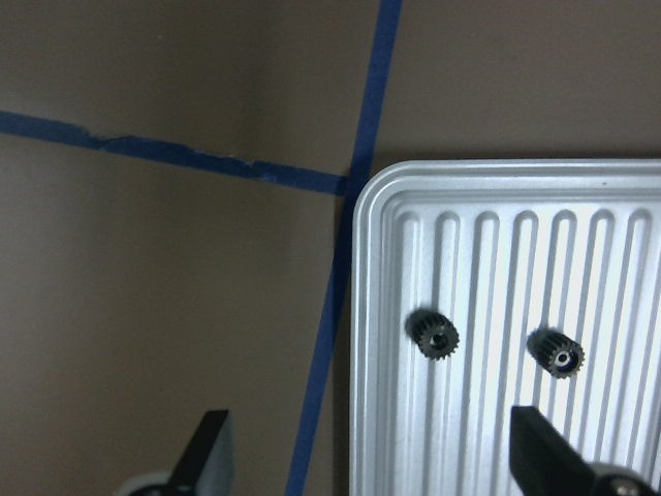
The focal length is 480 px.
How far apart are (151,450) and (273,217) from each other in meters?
0.147

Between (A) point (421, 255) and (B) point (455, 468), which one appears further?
(B) point (455, 468)

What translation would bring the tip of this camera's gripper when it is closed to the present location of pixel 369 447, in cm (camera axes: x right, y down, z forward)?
(0.7, 5.2, 10.4)

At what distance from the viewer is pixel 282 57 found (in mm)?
221

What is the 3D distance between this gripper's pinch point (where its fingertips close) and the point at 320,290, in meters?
0.096

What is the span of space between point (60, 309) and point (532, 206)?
9.63 inches

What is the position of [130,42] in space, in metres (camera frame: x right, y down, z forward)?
(-0.094, -0.092, 0.216)

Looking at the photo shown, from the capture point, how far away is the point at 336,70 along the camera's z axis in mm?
223

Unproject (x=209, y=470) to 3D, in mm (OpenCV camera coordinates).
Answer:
(-32, 57, 120)

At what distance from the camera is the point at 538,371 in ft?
0.858

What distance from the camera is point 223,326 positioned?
0.248 metres

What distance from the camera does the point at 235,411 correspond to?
259mm

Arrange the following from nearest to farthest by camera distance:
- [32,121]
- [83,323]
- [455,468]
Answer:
[32,121]
[83,323]
[455,468]

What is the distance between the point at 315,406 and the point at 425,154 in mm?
146

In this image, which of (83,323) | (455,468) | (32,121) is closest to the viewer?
(32,121)

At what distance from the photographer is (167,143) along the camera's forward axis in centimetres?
22.6

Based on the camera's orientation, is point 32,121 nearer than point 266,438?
Yes

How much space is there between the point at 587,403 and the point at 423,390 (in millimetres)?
94

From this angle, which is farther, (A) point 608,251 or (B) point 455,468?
(B) point 455,468

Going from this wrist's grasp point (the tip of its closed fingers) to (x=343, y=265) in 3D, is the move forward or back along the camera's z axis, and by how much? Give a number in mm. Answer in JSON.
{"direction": "forward", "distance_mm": 85}

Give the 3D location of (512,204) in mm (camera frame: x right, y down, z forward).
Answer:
(89, -20, 240)

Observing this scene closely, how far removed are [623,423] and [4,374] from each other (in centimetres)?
33.9

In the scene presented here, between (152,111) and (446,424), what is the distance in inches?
8.78

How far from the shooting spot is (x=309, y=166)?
23.2 cm

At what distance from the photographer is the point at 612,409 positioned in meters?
0.268

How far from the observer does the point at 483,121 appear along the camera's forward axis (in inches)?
9.14

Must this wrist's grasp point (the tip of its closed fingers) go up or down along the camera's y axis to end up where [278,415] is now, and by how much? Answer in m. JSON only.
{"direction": "down", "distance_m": 0.034}
